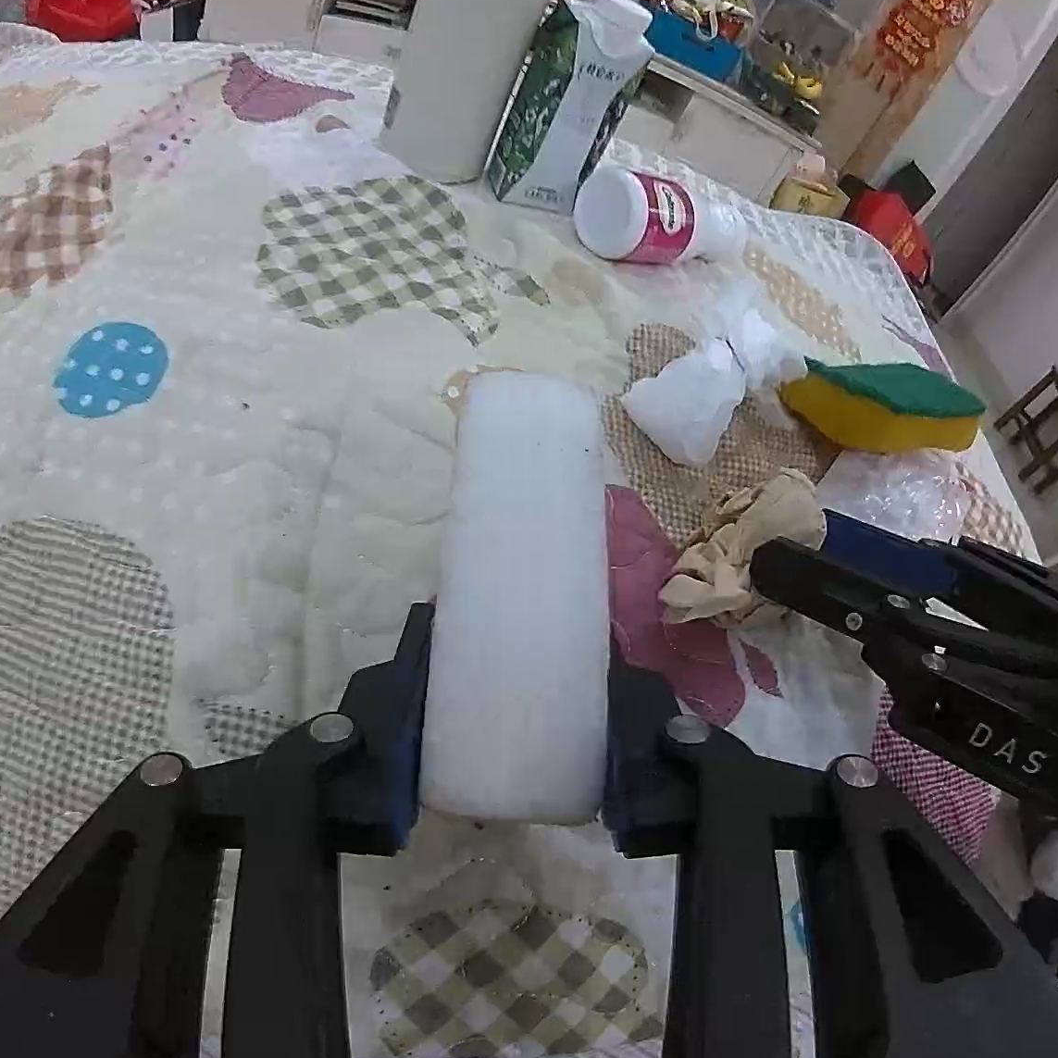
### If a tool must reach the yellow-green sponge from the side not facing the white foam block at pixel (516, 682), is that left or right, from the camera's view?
right

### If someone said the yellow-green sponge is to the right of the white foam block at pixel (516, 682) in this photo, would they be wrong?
no

